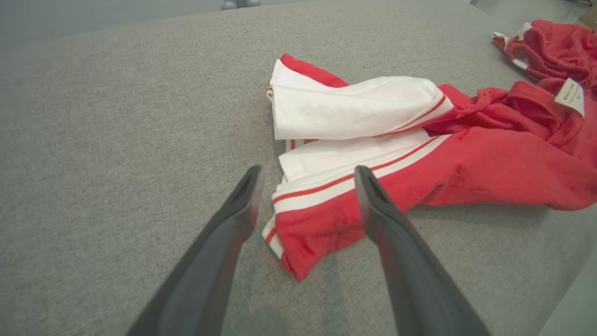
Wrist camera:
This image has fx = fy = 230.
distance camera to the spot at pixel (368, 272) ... 15.2 centimeters.
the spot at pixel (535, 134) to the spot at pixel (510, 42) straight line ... 22.7 centimeters.
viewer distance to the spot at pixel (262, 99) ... 21.0 centimeters.
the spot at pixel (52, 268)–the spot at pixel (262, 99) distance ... 18.4 centimeters.
